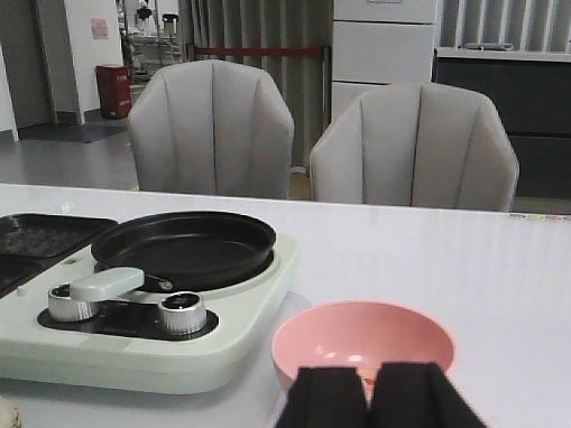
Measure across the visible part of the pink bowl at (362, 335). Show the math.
True span ≈ 12.9 cm
Edge pixels: (272, 348), (454, 348)
Apparent span = 454 − 272 = 182 px
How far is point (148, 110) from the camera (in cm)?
164.7
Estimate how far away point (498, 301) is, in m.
0.600
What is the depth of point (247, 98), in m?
1.745
